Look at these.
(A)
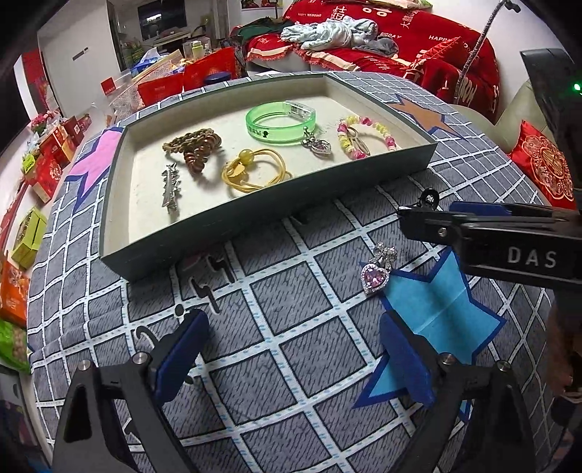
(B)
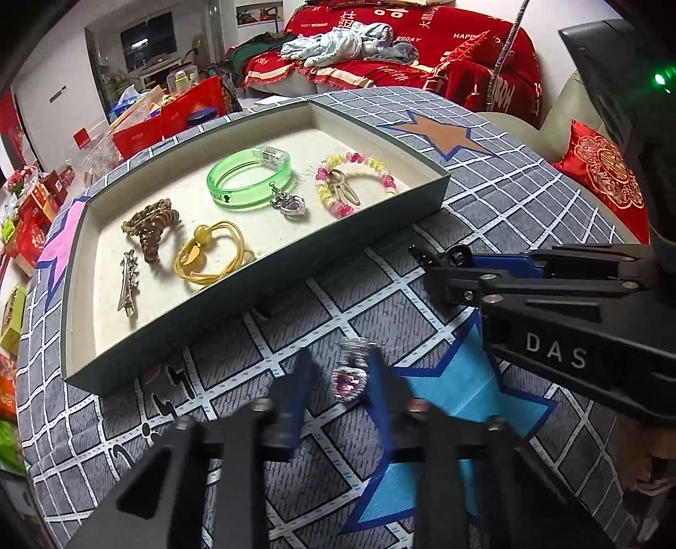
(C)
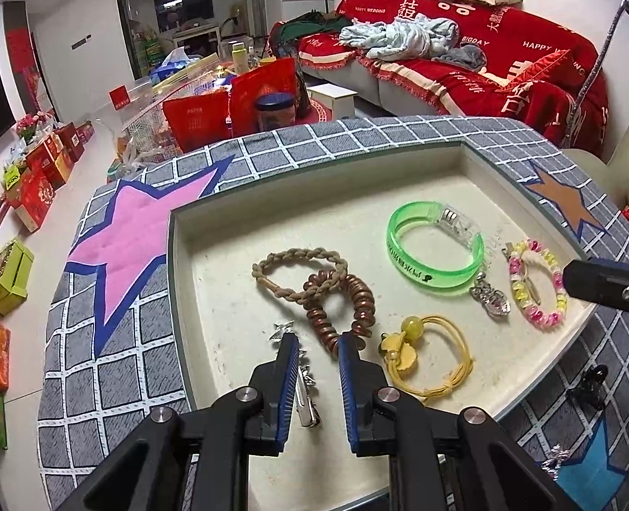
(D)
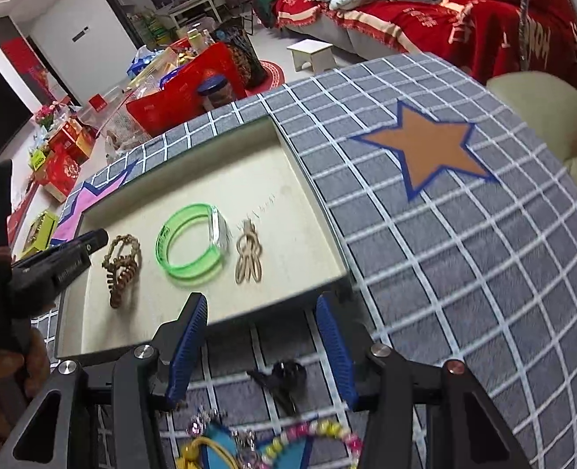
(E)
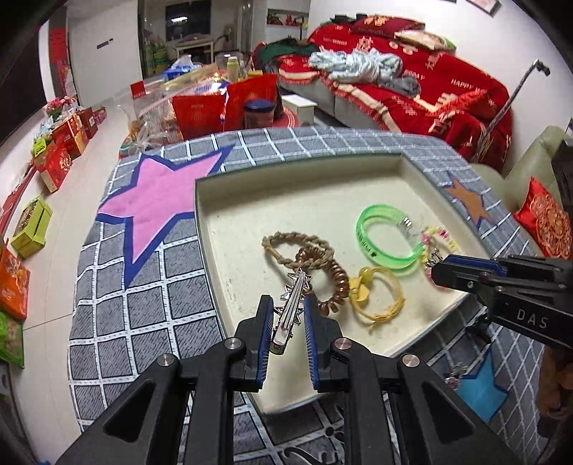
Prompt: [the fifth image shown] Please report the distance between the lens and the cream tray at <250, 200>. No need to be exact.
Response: about 232 mm

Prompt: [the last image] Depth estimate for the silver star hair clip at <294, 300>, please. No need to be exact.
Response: about 126 mm

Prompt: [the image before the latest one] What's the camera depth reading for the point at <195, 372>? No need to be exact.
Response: about 179 mm

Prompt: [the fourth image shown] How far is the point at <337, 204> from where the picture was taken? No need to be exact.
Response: about 233 mm

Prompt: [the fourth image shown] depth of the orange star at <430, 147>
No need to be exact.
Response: about 241 mm

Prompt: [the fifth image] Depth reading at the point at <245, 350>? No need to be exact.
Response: about 76 mm

